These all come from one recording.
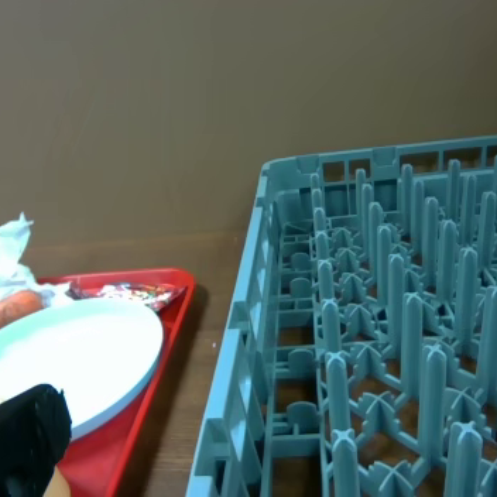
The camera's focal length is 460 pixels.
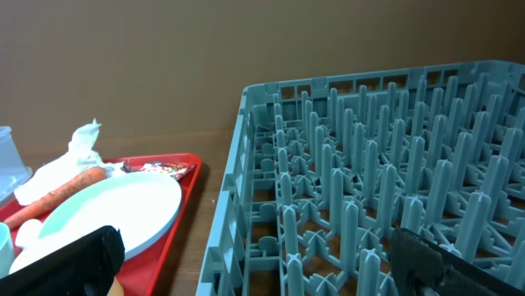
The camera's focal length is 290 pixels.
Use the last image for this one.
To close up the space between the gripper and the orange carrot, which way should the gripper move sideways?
Left.

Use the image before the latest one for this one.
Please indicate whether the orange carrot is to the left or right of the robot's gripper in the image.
Left.

